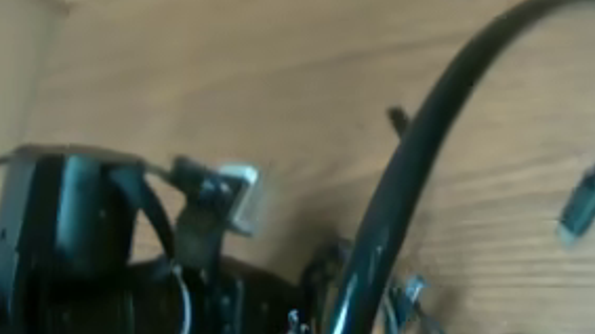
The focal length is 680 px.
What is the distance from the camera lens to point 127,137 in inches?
31.27

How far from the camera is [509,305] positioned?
401mm

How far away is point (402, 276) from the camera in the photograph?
1.518 feet

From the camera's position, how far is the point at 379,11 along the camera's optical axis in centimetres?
54.8

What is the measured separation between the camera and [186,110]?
71.7 centimetres

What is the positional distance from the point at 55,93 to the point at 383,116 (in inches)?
24.48

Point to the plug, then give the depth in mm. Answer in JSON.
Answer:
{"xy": [585, 202], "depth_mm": 376}

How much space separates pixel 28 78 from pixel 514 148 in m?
0.83

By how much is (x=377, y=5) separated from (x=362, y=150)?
4.93 inches

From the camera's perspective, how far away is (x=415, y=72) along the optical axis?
1.652 ft

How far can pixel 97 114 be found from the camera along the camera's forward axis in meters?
0.87

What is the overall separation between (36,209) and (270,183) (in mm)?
257

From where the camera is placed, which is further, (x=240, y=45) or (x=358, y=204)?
(x=240, y=45)

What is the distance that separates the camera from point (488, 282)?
1.359 feet

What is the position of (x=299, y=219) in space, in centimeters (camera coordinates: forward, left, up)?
(55.0, -0.3, -4.1)

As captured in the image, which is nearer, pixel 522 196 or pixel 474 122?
pixel 522 196

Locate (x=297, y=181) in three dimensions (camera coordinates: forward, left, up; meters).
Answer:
(0.564, -0.001, -0.011)

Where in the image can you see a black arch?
(497, 45)
